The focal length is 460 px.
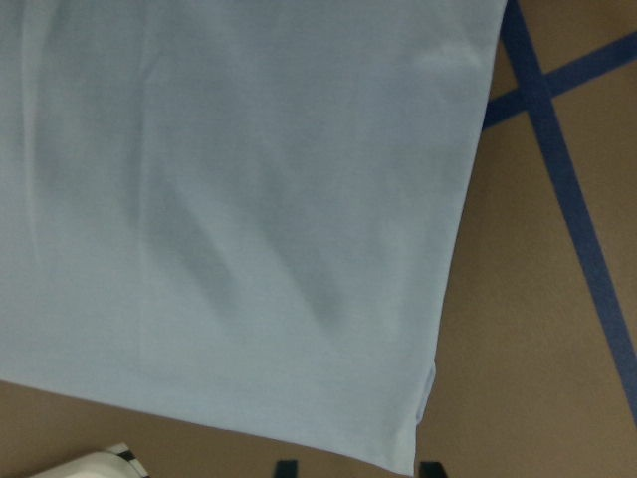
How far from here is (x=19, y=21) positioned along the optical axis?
20.1cm

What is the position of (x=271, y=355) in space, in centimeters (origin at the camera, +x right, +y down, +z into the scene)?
(-2.5, 6.0, 23.5)

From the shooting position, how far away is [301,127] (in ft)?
0.659

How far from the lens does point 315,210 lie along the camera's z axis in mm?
210

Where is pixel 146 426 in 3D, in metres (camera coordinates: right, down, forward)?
(-0.098, 0.108, 0.261)

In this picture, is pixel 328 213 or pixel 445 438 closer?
pixel 328 213

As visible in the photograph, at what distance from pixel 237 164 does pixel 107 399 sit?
0.156m

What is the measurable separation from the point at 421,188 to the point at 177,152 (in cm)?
11.2

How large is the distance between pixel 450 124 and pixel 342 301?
9.4 cm

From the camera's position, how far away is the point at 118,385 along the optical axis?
0.831 feet

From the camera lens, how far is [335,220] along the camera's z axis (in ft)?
0.689

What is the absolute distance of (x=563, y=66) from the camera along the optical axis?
18.4cm

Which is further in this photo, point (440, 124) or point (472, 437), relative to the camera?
point (472, 437)

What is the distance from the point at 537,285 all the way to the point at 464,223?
0.045 metres

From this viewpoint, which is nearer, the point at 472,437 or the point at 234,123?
the point at 234,123

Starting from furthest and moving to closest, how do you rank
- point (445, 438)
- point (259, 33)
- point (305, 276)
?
1. point (445, 438)
2. point (305, 276)
3. point (259, 33)

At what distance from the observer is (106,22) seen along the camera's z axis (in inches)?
7.82

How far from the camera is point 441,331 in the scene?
0.222 metres

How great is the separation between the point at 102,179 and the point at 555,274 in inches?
8.48

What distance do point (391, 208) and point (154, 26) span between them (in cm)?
12.9

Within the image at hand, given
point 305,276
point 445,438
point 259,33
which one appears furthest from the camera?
point 445,438

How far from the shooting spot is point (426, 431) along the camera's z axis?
0.789 feet

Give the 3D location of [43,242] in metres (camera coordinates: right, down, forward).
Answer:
(-0.140, 0.003, 0.233)
